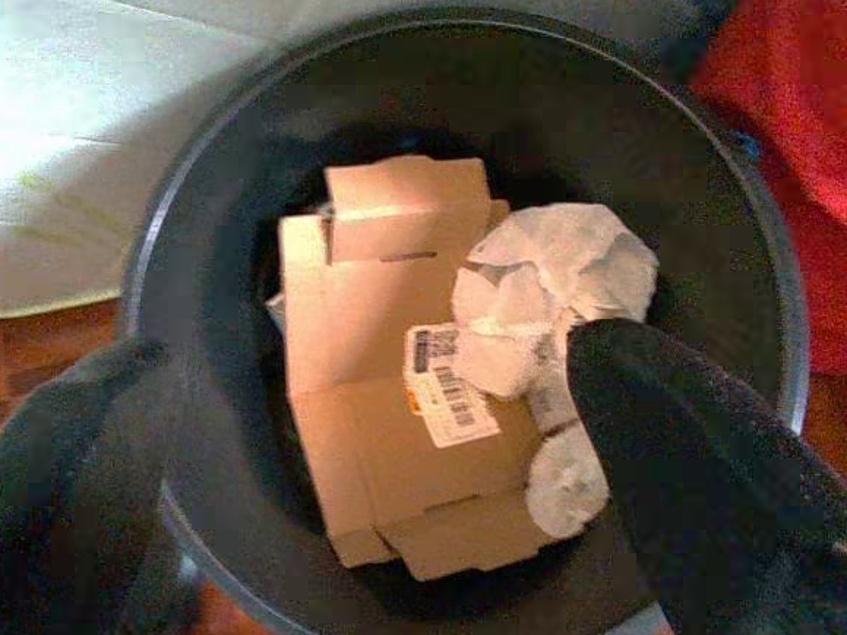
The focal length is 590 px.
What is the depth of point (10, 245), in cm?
48.8
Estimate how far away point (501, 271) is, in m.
0.383
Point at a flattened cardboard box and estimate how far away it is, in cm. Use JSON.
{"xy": [363, 386], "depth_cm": 41.8}
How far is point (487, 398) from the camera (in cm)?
40.6
